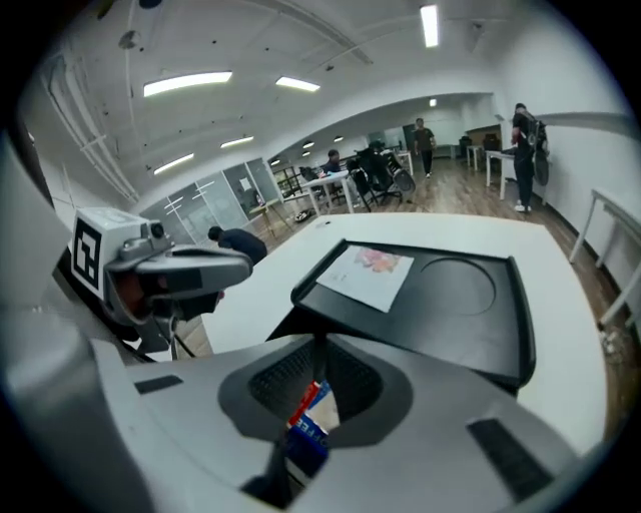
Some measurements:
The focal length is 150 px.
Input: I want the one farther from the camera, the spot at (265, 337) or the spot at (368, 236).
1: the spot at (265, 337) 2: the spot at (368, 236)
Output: 2: the spot at (368, 236)
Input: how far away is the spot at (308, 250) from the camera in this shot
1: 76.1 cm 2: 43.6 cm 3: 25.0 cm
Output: 2: 43.6 cm
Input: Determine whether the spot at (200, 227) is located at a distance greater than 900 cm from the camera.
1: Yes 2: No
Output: 2: No
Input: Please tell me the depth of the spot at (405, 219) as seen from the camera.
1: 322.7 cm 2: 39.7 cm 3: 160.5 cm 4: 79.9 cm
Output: 2: 39.7 cm
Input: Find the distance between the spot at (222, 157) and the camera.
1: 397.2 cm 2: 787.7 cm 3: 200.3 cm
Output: 1: 397.2 cm
